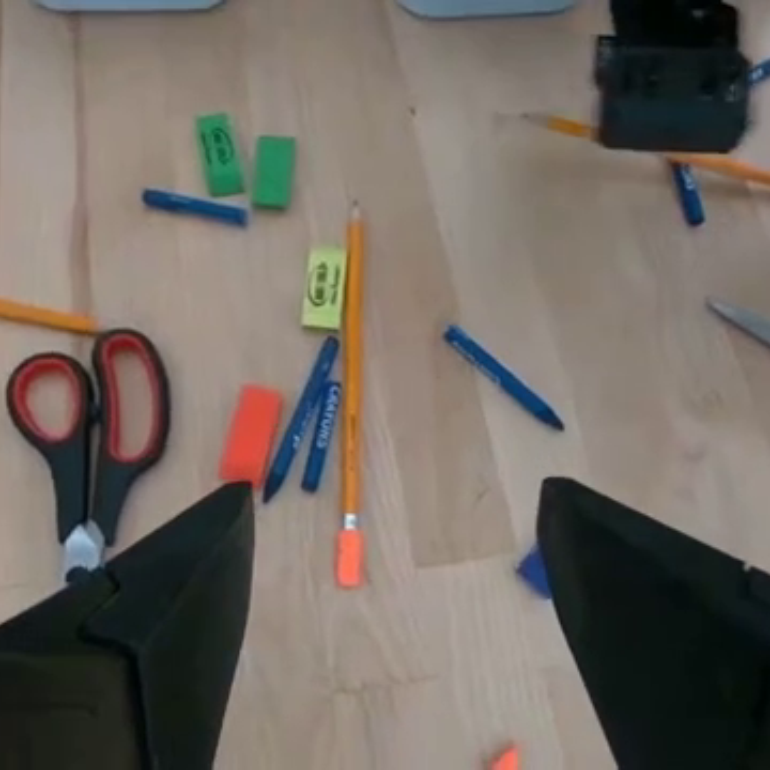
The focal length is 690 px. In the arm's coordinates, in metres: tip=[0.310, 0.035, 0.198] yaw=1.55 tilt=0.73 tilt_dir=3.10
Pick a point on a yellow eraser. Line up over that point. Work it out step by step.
Yellow eraser: at (324, 287)
Spot straight below the gripper: (342, 604)
Gap right in the picture: about -0.009 m
Gap up in the picture: about 0.156 m
Picture right, in the arm's axes = (cos(yaw), sin(yaw)) = (cos(1.55), sin(1.55)) = (0.021, 1.000)
Picture up, in the arm's axes = (-sin(yaw), cos(yaw)) = (-1.000, 0.021)
Move = gap right * picture right + gap up * picture up = -0.009 * (0.021, 1.000) + 0.156 * (-1.000, 0.021) = (-0.156, -0.006) m
Target = tip + move = (0.310, 0.035) + (-0.156, -0.006) = (0.154, 0.029) m
Length of the move = sqrt((-0.156)^2 + (-0.006)^2) = 0.156 m
Lined up before moving (within 0.02 m)? 0.156 >= 0.02, so no
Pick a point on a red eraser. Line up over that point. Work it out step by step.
Red eraser: at (251, 435)
Spot straight below the gripper: (342, 604)
Gap right in the picture: about -0.043 m
Gap up in the picture: about 0.075 m
Picture right, in the arm's axes = (cos(yaw), sin(yaw)) = (cos(1.55), sin(1.55)) = (0.021, 1.000)
Picture up, in the arm's axes = (-sin(yaw), cos(yaw)) = (-1.000, 0.021)
Move = gap right * picture right + gap up * picture up = -0.043 * (0.021, 1.000) + 0.075 * (-1.000, 0.021) = (-0.076, -0.041) m
Target = tip + move = (0.310, 0.035) + (-0.076, -0.041) = (0.234, -0.006) m
Length of the move = sqrt((-0.076)^2 + (-0.041)^2) = 0.086 m
Lined up before moving (within 0.02 m)? 0.086 >= 0.02, so no
